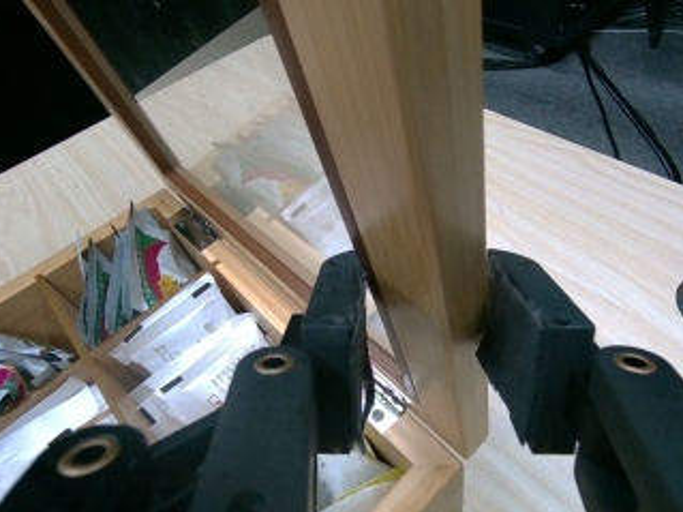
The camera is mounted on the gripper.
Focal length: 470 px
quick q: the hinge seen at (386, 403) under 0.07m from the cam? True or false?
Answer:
false
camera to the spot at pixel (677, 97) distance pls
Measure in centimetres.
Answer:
131cm
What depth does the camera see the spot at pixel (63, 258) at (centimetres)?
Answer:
26cm
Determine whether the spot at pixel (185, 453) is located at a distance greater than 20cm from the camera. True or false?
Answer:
false
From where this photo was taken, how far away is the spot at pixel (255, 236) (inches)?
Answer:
9in
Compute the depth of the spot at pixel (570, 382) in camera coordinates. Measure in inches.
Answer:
3in
